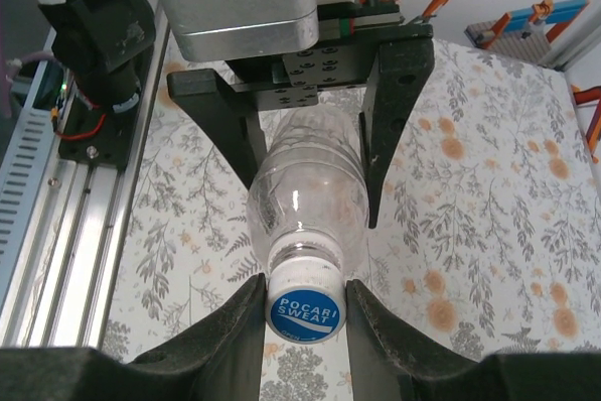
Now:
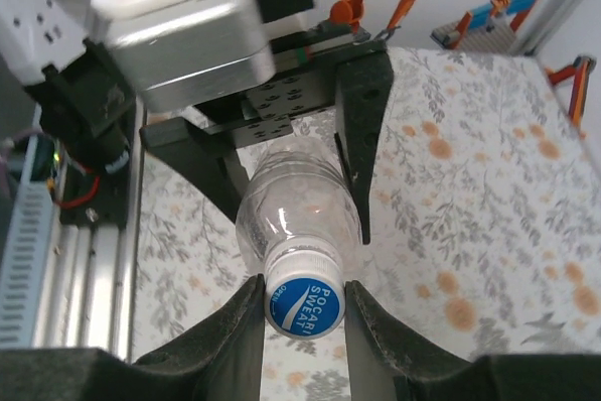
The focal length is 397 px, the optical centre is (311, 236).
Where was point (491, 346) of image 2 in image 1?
[466, 349]
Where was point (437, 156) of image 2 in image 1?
[448, 155]
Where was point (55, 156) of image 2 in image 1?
[63, 86]
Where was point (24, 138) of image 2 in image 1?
[34, 61]
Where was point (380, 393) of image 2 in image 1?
on the gripper
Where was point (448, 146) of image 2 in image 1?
[461, 147]
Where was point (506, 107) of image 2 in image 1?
[526, 118]
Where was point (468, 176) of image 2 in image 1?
[475, 181]
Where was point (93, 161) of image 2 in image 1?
[101, 98]
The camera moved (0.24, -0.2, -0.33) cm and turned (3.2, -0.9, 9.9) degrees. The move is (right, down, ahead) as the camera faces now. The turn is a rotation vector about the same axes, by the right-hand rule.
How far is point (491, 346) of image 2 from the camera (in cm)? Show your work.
In image 1: (466, 349)
Lens distortion: small
Corrected for the turn = (466, 349) rotated by (-3.2, 0.9, -9.9) degrees = (495, 344)
Parallax in x = 495 − 491 = 4 px, too small to triangulate
Estimated depth ≈ 47.8 cm
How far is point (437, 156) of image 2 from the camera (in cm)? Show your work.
In image 1: (448, 155)
Lens distortion: small
Corrected for the turn = (448, 155) rotated by (-3.2, 0.9, -9.9) degrees = (439, 155)
Parallax in x = 439 − 437 = 2 px, too small to triangulate
Estimated depth ≈ 60.4 cm
